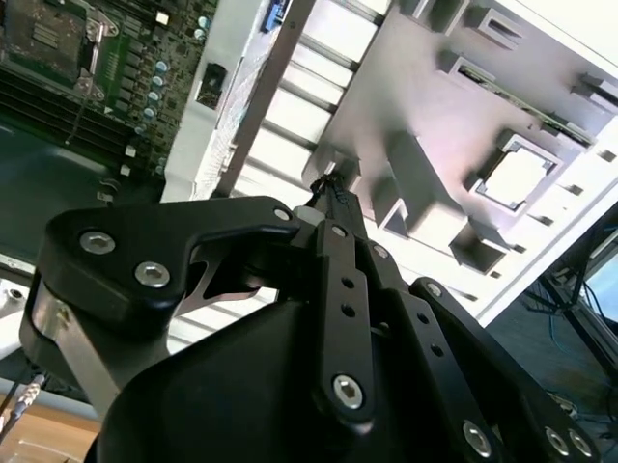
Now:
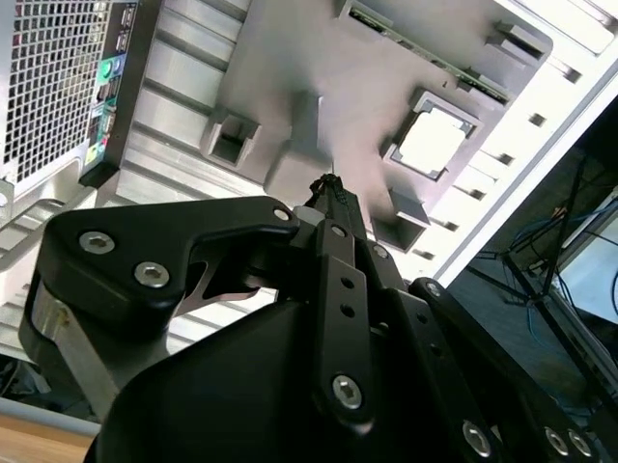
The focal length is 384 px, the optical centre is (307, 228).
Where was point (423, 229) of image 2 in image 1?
[503, 254]
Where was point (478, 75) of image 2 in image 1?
[566, 122]
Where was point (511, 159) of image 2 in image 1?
[580, 190]
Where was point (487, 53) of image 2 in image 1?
[571, 101]
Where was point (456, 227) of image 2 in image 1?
[524, 249]
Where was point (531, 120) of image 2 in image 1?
[602, 156]
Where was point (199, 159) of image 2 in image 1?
[298, 188]
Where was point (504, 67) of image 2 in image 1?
[585, 112]
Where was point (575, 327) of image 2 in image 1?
[600, 334]
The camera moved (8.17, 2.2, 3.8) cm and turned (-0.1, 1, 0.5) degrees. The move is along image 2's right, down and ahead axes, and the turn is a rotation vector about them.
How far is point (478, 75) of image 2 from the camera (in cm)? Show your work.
Match in image 1: (566, 122)
Lens distortion: small
Corrected for the turn = (566, 122) rotated by (0.1, -1, -0.5) degrees = (556, 120)
Disparity in x = 556 - 478 = 78 px
Pixels from centre = 556 - 307 = 249 px
Depth = (focal length · move right - pixels from centre · move ahead) / disparity = (384 · 8.17 - 249 · 3.8) / 78 = (3137.28 - 946.2) / 78 = 2191.08 / 78 = 28.1 cm
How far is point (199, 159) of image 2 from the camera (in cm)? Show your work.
Match in image 1: (298, 188)
Lens distortion: small
Corrected for the turn = (298, 188) rotated by (0.1, -1, -0.5) degrees = (291, 187)
Disparity in x = 291 - 199 = 92 px
Pixels from centre = 291 - 307 = -16 px
Depth = (focal length · move right - pixels from centre · move ahead) / disparity = (384 · 8.17 - (-16) · 3.8) / 92 = (3137.28 - (-60.8)) / 92 = 3198.08 / 92 = 34.8 cm
